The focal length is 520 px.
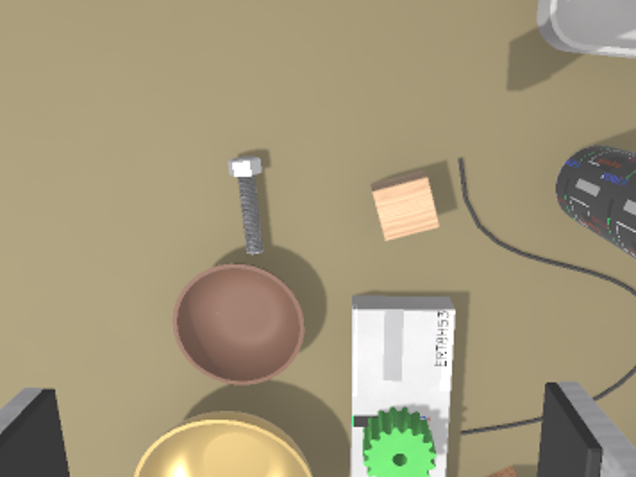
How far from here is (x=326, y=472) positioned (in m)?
0.420

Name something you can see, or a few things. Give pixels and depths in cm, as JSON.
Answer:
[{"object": "bowl", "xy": [238, 324], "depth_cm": 38.2}, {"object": "block", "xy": [404, 204], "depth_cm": 32.6}, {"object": "gear", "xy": [399, 449], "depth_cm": 35.4}, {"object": "box", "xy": [401, 377], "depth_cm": 36.5}, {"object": "bolt", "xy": [249, 199], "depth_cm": 34.4}]

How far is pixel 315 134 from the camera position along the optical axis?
0.342 metres

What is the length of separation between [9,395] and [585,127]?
45.9 cm

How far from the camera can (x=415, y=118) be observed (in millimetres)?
335

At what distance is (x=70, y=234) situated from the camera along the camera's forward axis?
37.4 centimetres

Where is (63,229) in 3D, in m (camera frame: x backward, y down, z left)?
(-0.373, -0.008, 0.177)

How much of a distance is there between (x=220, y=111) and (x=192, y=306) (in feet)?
0.443

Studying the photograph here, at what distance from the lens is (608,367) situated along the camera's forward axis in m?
0.379

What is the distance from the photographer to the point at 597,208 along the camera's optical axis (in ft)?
0.919

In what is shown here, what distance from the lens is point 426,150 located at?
0.341m

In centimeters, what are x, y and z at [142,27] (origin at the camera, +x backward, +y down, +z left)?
(-32.9, -13.5, 11.1)

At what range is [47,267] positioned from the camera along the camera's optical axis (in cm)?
38.2
